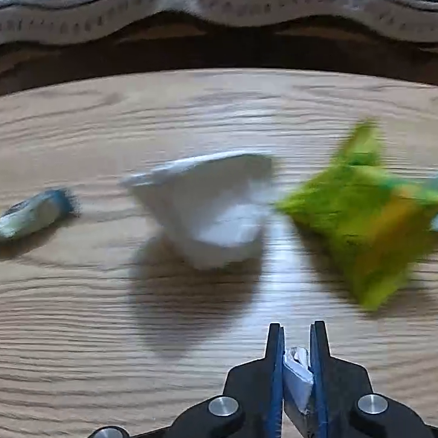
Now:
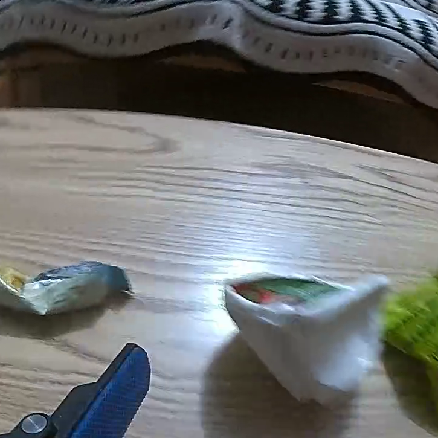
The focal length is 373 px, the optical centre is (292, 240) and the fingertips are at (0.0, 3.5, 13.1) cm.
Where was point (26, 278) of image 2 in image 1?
out of view
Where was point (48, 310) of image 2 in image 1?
[14, 234]
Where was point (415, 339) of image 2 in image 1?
[317, 212]
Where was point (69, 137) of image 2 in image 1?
[34, 110]
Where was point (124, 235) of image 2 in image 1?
[80, 171]
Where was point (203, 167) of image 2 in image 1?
[148, 107]
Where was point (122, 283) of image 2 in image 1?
[71, 202]
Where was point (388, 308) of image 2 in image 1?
[304, 190]
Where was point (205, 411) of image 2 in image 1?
[131, 293]
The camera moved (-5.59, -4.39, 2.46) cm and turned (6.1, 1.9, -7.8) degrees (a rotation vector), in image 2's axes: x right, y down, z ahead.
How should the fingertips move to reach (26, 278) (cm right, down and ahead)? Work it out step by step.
Match in image 1: out of view, so can't triangulate
Estimated depth ≈ 16.6 cm
Right of the camera ≈ -14.7 cm
Down from the camera ≈ 2.1 cm
Offset = (right, down, depth) - fingertips = (-14.7, 2.1, 16.6) - (0.0, 3.5, 13.1) = (-14.7, -1.4, 3.5) cm
Between the fingers? no
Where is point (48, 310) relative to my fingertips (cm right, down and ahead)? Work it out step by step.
Match in image 1: (14, 234)
Lens distortion: too large to triangulate
Estimated depth ≈ 15.5 cm
Right of the camera ≈ -12.2 cm
Down from the camera ≈ 3.5 cm
Offset = (right, down, depth) - fingertips = (-12.2, 3.5, 15.5) - (0.0, 3.5, 13.1) = (-12.2, 0.0, 2.4) cm
Between the fingers? no
